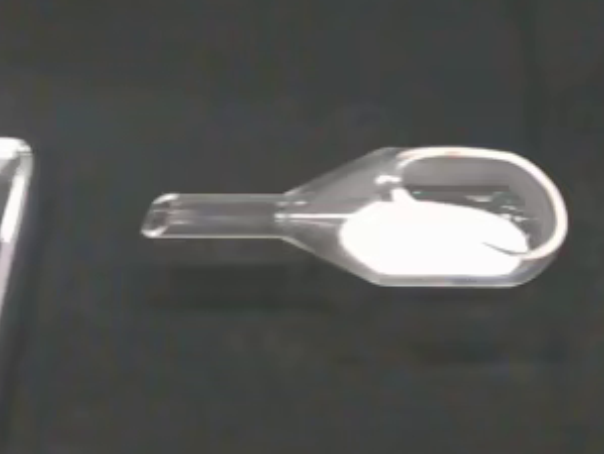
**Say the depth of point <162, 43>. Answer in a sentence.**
The distance from the camera to point <162, 43> is 37.4 cm.

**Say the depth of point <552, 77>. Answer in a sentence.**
The distance from the camera to point <552, 77> is 36.3 cm.

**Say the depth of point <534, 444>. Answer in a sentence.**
The distance from the camera to point <534, 444> is 29.1 cm.

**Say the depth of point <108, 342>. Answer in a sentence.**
The distance from the camera to point <108, 342> is 31.5 cm.

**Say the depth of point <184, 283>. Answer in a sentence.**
The distance from the camera to point <184, 283> is 32.4 cm.

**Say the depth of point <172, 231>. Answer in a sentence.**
The distance from the camera to point <172, 231> is 33.1 cm.

